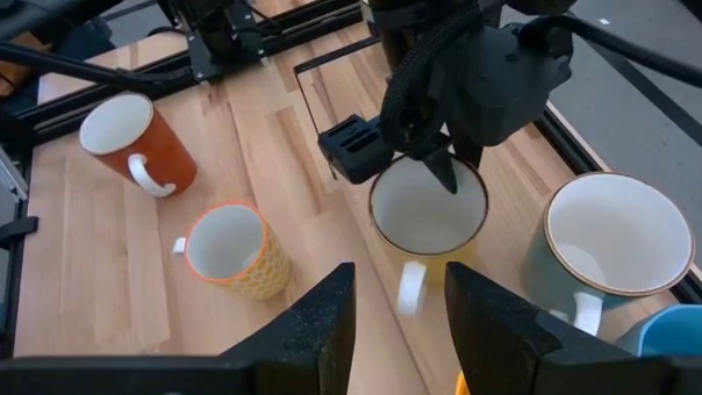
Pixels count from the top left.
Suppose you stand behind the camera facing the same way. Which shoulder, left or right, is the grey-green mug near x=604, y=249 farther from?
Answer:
left
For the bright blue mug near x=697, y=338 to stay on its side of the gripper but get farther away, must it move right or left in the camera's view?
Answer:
right
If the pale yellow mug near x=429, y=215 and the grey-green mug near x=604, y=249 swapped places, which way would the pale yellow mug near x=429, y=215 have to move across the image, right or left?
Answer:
right
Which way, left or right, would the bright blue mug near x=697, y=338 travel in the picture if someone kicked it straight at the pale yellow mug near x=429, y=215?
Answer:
left
